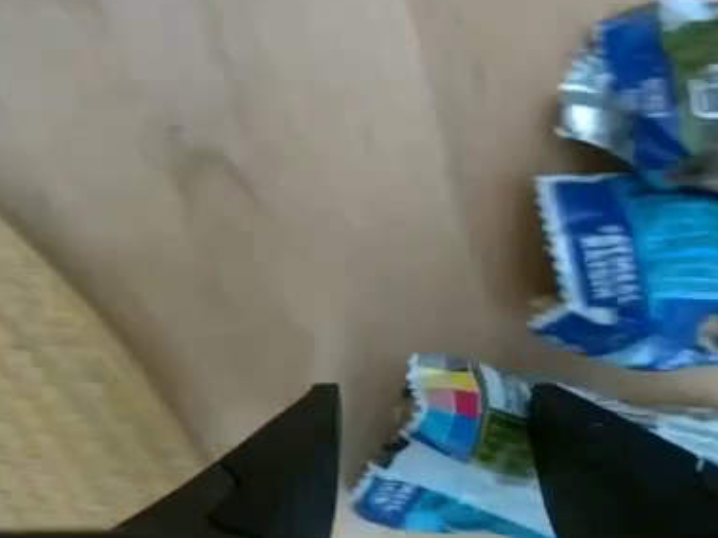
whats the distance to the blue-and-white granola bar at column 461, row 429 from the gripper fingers 0.3 inches.
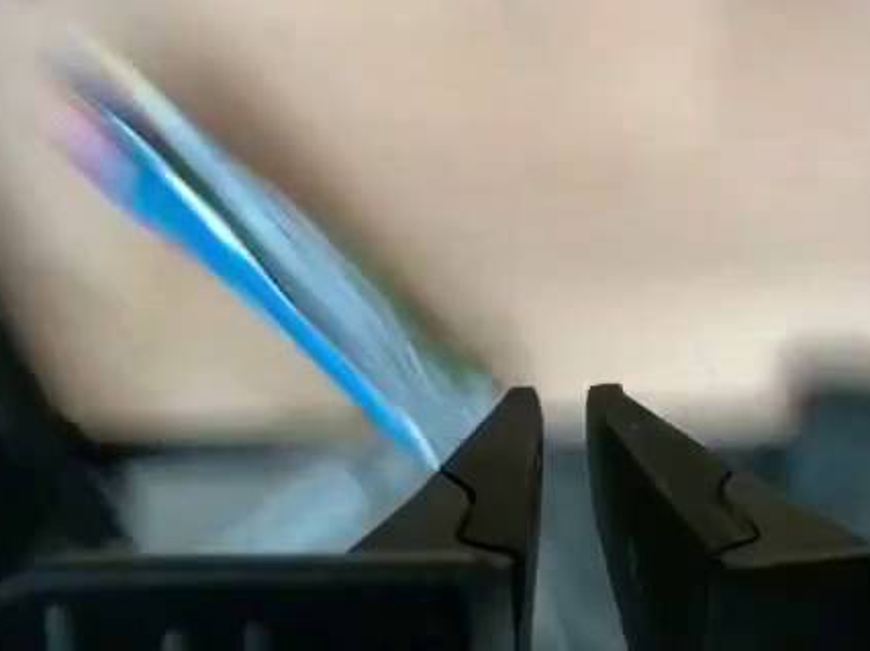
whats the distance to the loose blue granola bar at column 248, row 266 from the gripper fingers 3.6 inches.
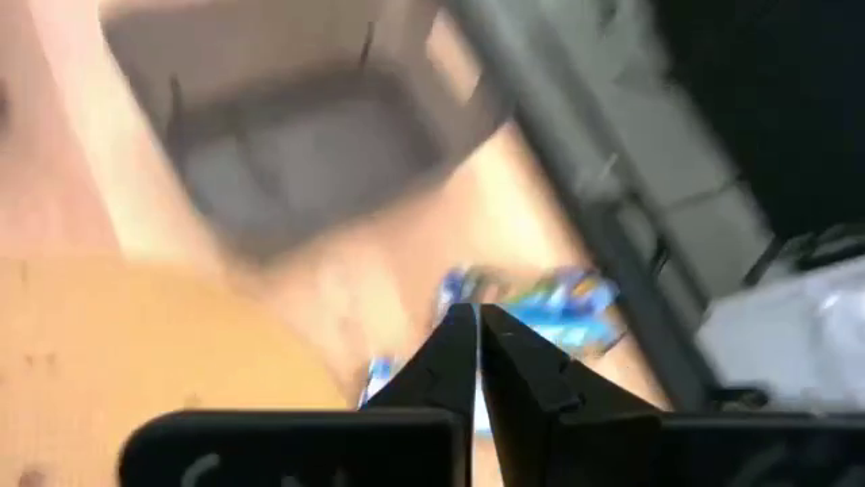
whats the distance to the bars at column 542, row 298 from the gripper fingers 7.9 inches.
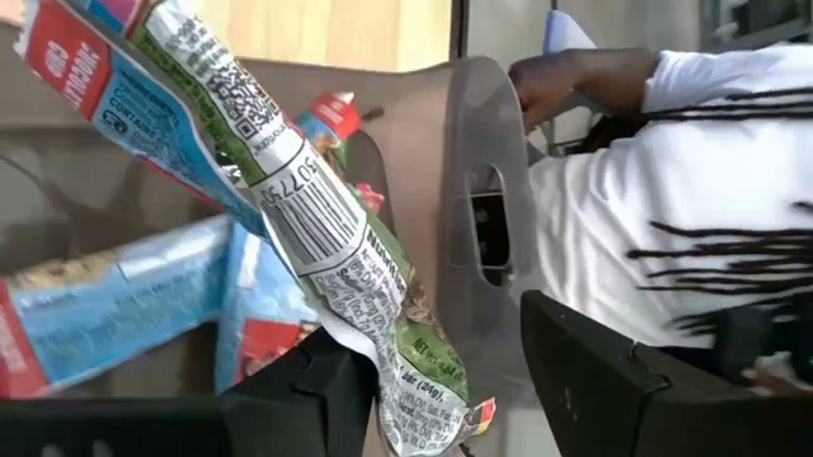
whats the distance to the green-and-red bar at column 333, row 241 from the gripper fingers 2.0 inches.
